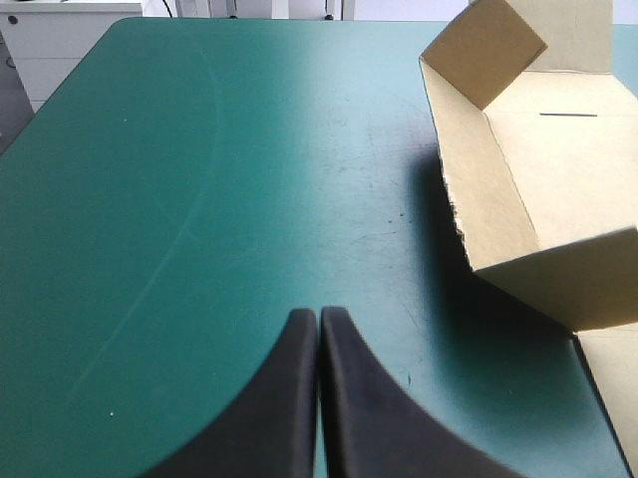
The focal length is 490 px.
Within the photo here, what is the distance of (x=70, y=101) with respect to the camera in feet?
1.740

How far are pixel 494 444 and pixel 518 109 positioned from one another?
360 millimetres

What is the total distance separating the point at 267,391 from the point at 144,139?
1.444 feet

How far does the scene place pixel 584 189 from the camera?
0.421 m

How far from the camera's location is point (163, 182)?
42.9cm

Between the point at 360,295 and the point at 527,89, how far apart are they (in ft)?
1.143

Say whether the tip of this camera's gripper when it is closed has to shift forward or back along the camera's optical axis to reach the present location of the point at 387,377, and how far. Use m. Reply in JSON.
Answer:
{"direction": "back", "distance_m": 0.034}

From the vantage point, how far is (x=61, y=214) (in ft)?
1.299

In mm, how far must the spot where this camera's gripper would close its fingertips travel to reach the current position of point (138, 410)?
201

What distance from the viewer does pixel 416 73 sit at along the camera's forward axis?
590mm

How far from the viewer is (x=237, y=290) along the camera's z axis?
1.118ft

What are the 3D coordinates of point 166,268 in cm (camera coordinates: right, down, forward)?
(-10.6, 3.9, 35.5)

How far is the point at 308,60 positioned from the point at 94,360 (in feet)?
1.443

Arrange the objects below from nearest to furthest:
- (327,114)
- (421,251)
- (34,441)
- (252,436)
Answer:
(252,436) → (34,441) → (421,251) → (327,114)

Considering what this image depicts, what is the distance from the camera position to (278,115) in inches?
20.32

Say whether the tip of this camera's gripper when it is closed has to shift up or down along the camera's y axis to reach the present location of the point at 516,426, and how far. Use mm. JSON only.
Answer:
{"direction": "down", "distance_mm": 85}

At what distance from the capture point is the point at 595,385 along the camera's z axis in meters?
0.292

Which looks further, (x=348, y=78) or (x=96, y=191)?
(x=348, y=78)

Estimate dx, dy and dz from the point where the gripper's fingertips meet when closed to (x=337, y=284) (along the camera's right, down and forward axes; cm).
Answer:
(1.4, 1.8, 22.6)

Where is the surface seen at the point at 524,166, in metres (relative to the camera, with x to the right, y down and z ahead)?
(0.187, -0.043, 0.442)

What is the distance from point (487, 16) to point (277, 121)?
0.216m

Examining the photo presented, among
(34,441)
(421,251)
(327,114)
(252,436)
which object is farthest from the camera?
(327,114)

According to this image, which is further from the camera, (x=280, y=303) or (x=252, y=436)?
(x=280, y=303)

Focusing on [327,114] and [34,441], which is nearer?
[34,441]

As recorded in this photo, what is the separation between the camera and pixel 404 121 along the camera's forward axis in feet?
1.671

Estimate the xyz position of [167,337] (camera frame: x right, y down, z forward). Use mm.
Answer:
(-93, 77, 312)

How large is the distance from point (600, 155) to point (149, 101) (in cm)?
45.3
